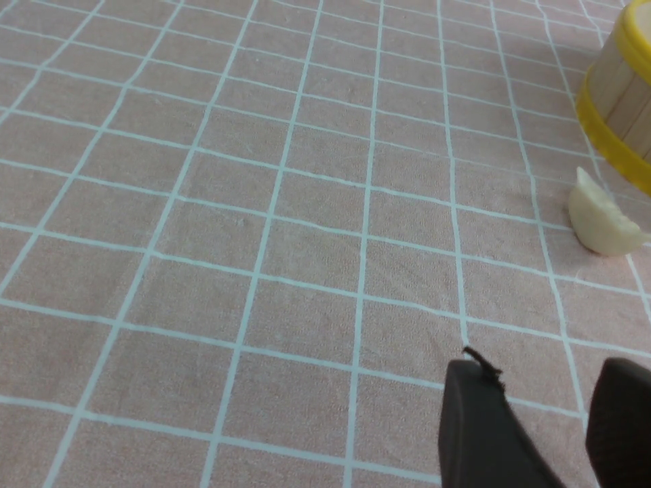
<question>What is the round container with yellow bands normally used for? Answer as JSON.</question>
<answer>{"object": "steamer basket", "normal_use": "steaming food"}</answer>
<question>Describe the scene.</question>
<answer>A brownish cloth with a pale blue grid covers the surface. At the right are a small, pale dumpling-shaped item and part of a round, wood-toned container with yellow bands. Dark gripper fingers reach in from the bottom right.</answer>
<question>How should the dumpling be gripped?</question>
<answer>Gently, around its sides, without squeezing hard.</answer>
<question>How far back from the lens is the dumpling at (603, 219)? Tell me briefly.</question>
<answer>It's roughly 332 millimeters from the lens.</answer>
